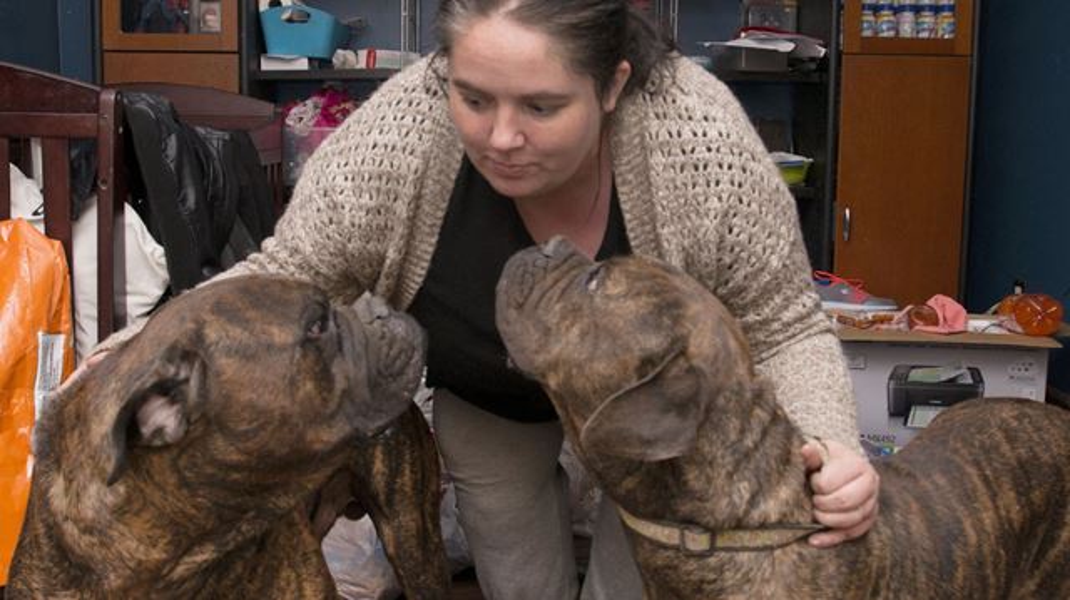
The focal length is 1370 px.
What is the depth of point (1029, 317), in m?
4.805
